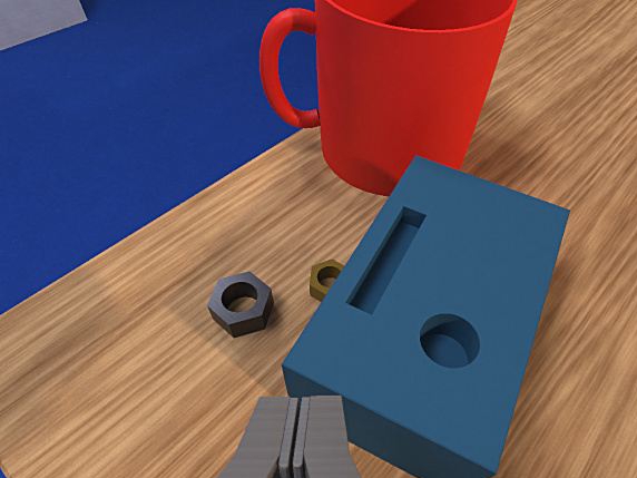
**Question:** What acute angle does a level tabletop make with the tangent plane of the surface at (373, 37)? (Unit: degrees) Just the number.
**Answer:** 90

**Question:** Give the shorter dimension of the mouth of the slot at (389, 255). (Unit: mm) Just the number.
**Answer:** 11

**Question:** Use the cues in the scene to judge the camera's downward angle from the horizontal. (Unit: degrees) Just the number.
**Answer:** 51

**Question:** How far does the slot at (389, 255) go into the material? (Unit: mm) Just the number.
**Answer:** 10

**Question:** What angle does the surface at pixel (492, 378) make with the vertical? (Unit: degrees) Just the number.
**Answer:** 90

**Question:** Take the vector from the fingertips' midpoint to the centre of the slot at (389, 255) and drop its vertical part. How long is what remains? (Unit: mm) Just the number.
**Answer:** 82

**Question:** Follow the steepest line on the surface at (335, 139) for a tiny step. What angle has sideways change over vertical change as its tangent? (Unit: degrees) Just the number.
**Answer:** 2

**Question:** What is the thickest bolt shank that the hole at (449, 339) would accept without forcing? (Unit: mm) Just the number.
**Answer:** 21

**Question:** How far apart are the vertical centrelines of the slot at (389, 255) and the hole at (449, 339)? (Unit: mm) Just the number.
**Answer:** 42

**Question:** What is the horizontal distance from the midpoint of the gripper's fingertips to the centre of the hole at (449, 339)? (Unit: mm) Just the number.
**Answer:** 62

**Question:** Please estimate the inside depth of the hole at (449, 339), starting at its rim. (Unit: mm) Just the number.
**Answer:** 16

